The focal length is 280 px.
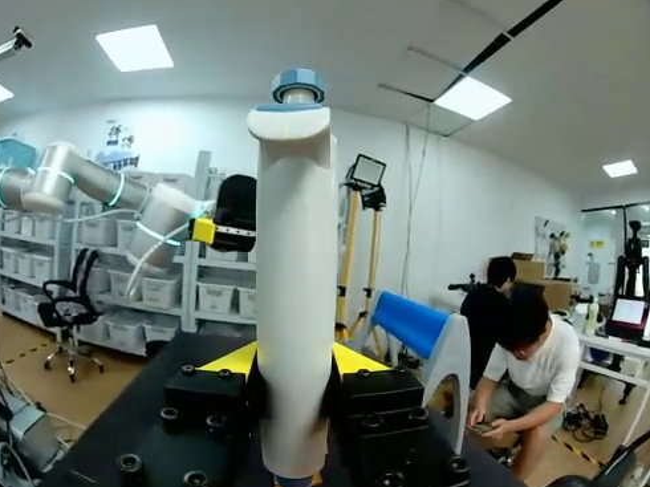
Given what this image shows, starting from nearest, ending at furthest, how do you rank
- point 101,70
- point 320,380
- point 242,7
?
point 320,380 → point 242,7 → point 101,70

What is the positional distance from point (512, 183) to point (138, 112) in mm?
4883

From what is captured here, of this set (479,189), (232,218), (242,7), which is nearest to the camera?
(232,218)

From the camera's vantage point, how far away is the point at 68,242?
1.80 meters

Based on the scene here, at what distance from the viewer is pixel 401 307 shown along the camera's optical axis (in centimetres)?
48.2

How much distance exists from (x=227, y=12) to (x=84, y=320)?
7.772ft

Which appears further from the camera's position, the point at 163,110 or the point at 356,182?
the point at 163,110

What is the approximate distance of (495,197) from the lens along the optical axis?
3.24 meters

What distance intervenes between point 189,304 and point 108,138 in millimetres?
2105

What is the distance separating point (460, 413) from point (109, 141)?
3433 mm

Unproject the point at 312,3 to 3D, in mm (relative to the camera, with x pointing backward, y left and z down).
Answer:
(-1297, 29, -1528)

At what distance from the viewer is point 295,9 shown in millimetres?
1362

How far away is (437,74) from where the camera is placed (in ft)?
6.35

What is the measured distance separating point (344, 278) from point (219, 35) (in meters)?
2.12

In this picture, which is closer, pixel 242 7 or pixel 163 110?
pixel 242 7

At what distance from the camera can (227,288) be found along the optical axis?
198.8 centimetres

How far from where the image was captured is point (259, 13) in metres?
1.38

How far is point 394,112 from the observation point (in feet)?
8.93

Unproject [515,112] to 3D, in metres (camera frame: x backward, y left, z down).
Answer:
(-2.158, -2.003, -1.325)

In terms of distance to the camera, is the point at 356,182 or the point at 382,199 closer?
the point at 356,182

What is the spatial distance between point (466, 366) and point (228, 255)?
194.7 cm

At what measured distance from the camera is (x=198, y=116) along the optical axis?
2.46 m

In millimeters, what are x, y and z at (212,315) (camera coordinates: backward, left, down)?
(-1987, 855, 556)
